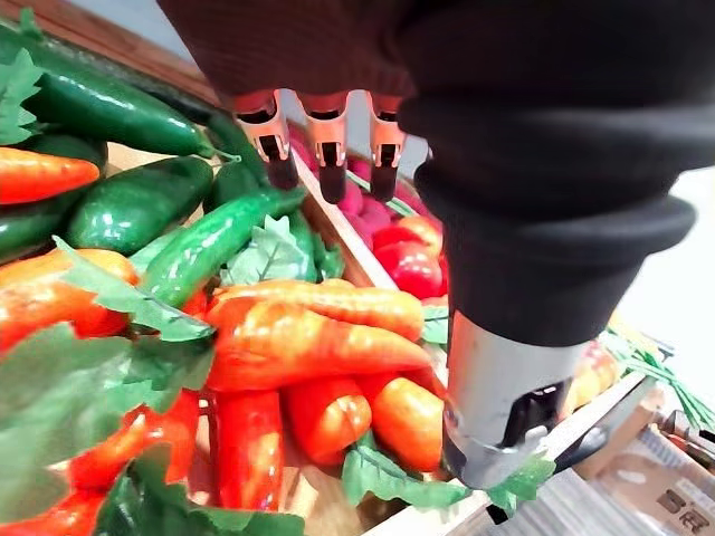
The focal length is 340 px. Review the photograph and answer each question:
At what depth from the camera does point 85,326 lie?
0.498 ft

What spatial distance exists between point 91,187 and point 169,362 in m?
0.152

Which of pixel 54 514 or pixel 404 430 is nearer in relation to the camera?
pixel 54 514

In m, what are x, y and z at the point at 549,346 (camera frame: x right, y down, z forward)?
(0.040, 0.015, 0.074)

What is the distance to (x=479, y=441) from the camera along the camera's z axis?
0.310 ft

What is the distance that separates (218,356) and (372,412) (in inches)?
3.90

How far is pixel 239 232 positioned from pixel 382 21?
19.3 centimetres

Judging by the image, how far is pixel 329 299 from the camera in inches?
8.17

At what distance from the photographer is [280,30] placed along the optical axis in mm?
71

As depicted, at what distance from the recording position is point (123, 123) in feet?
0.775

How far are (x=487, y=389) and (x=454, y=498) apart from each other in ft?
0.392

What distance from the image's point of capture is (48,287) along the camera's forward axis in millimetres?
144

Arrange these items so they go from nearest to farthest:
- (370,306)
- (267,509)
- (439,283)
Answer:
(267,509) < (370,306) < (439,283)

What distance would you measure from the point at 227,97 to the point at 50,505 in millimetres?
144

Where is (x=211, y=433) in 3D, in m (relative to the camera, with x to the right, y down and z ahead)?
(-0.082, 0.082, 0.178)

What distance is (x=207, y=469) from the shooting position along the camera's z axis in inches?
6.66

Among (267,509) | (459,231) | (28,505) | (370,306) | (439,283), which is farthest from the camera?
(439,283)

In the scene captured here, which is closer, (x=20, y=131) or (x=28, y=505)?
(x=28, y=505)

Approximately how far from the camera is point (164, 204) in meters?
0.242

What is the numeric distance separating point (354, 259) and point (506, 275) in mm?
231

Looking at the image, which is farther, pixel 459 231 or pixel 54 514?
pixel 54 514

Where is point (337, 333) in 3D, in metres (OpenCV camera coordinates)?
(-0.016, 0.031, 0.190)

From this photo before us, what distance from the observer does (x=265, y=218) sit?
246 millimetres
